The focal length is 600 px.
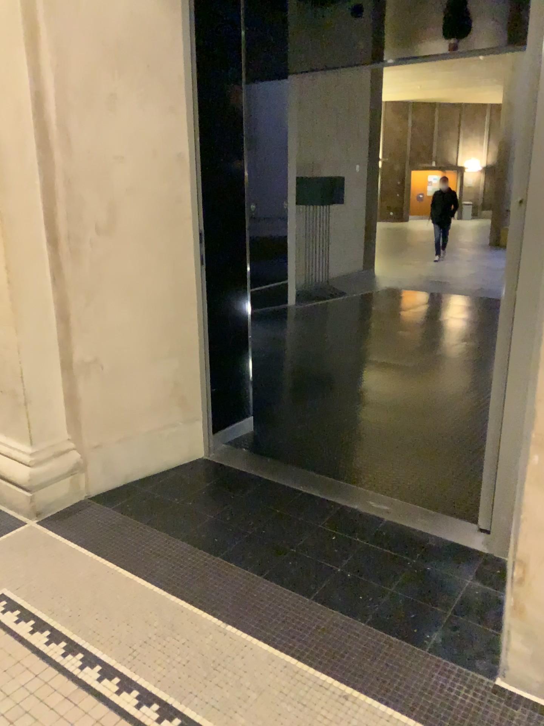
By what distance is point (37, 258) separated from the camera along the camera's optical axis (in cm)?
233

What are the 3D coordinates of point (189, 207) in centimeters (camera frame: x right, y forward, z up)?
(-36, 265, 65)

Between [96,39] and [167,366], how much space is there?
136cm

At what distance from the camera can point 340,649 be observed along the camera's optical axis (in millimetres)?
1775

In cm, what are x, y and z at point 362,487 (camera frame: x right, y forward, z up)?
(42, 273, -60)

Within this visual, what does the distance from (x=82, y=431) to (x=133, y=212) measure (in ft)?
3.16

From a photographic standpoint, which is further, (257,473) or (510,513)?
(257,473)

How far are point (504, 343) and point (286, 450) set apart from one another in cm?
137

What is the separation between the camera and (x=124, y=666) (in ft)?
5.62

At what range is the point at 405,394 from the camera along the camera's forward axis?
3.86 meters

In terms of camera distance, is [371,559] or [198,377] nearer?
[371,559]

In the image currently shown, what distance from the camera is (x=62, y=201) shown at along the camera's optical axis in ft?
7.62

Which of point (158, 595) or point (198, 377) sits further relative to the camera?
point (198, 377)

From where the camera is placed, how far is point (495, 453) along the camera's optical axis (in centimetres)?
216

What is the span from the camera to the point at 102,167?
2395 mm

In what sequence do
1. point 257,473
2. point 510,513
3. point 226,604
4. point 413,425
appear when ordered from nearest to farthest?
point 226,604, point 510,513, point 257,473, point 413,425

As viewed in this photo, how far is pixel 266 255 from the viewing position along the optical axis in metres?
3.22

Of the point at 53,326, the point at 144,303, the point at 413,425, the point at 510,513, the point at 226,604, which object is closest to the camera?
the point at 226,604

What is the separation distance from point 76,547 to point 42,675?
62 centimetres

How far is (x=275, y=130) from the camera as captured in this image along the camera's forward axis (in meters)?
2.98

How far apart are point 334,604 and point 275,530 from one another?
1.57ft

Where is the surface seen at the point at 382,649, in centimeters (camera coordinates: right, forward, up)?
(33, 177, -87)

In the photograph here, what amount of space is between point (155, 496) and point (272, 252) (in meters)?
1.41
